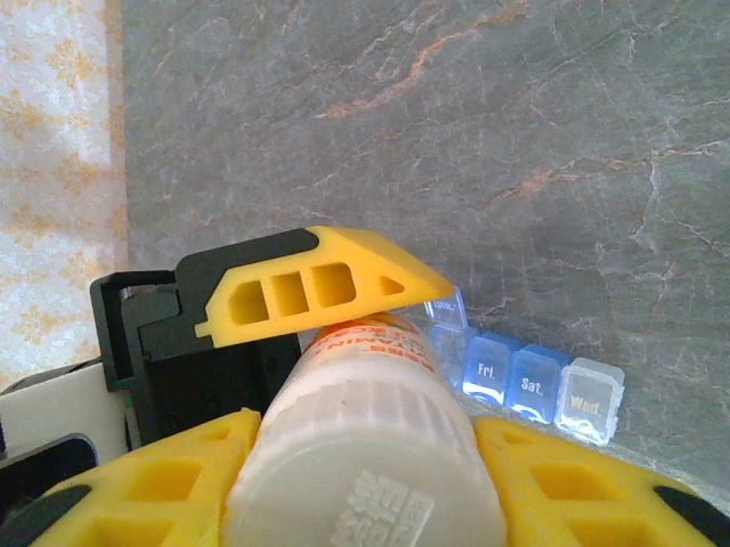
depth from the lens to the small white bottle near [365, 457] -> 6.3 cm
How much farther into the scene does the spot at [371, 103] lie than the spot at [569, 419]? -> 8.2 cm
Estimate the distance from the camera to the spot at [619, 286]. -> 23.9 cm
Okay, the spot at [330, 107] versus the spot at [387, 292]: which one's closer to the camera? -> the spot at [387, 292]
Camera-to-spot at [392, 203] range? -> 32.6 cm
